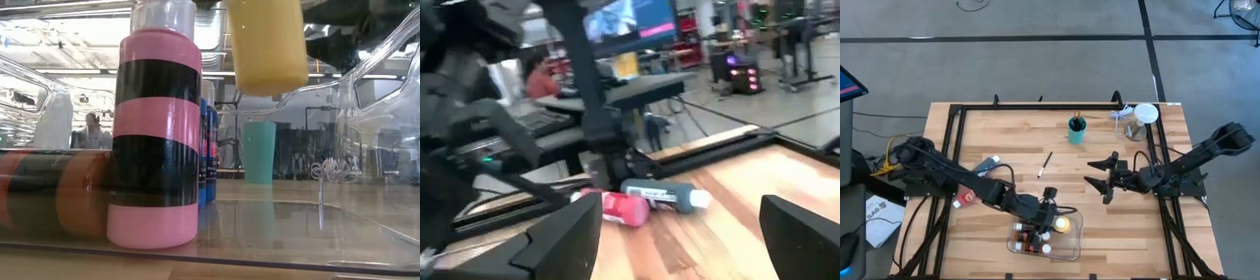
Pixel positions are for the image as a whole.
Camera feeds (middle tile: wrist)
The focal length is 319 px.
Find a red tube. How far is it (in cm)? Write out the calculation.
Location: (623, 208)
Opposite edges: (608, 221), (613, 192)
Span in the image = sqrt((613 - 608)^2 + (221 - 192)^2) = 29 px
Real span: about 4.9 cm
Depth = focal length * real span / span in the image = 319 * 4.9 / 29 = 53.9 cm
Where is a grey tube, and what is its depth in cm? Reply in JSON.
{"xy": [667, 195], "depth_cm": 53.1}
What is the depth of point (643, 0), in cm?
93.9
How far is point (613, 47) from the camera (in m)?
1.151
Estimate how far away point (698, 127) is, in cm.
397.2
